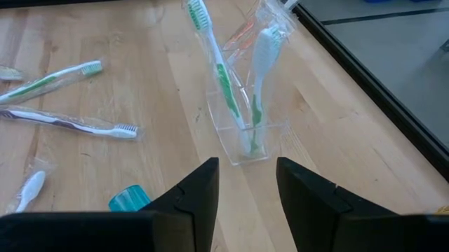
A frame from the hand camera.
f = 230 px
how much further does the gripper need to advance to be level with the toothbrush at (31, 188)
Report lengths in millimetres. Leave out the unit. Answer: 101
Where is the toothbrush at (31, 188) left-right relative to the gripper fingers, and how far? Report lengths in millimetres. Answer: 214 to the left
